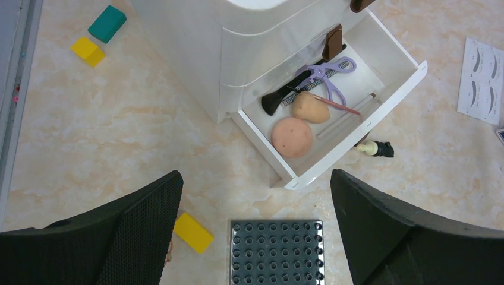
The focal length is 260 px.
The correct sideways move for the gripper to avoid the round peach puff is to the left.
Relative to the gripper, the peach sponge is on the right.
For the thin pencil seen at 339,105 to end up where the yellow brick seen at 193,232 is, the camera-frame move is 19.9 cm to the left, 16.4 cm down and 6.5 cm back.
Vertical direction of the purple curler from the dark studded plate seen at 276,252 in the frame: up
